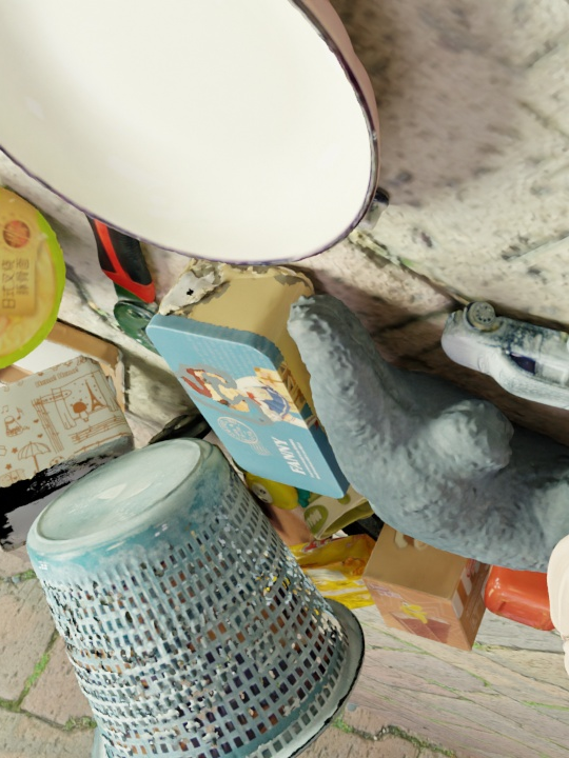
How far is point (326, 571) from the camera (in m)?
0.833
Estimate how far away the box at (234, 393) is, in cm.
59.3
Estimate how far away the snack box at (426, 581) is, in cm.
78.7
